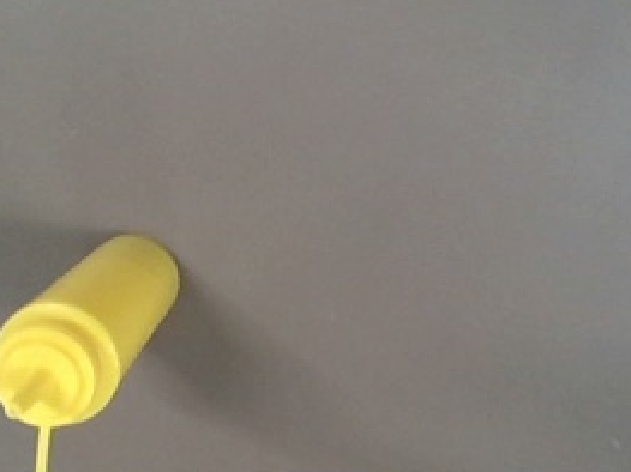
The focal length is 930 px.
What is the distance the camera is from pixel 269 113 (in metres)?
0.449

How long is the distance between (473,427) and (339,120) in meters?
0.171

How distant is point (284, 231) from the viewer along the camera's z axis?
0.461m

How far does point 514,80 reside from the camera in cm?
44.2

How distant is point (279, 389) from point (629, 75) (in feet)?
0.749

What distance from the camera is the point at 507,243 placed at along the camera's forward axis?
45.8cm

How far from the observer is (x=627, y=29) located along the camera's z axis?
435 millimetres

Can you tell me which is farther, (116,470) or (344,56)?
(116,470)

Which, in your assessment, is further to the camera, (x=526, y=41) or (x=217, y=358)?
(x=217, y=358)

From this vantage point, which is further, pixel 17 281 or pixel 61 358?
pixel 17 281

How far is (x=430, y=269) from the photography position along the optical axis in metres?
0.462

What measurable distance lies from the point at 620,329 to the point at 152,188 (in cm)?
24.1

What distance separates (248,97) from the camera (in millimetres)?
448

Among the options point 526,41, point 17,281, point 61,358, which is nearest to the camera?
point 61,358

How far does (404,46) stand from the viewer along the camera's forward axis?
44.0 centimetres

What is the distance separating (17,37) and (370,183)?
18.6 centimetres

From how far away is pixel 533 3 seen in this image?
0.434 metres

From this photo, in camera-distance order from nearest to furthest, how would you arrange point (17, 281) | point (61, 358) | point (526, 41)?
point (61, 358), point (526, 41), point (17, 281)

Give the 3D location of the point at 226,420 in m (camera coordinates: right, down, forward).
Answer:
(-0.047, 0.096, 0.483)

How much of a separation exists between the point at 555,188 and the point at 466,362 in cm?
9.7

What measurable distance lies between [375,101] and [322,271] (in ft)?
0.287

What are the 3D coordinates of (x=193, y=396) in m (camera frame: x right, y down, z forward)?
(-0.064, 0.084, 0.481)

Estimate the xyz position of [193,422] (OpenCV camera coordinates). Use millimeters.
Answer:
(-65, 98, 484)
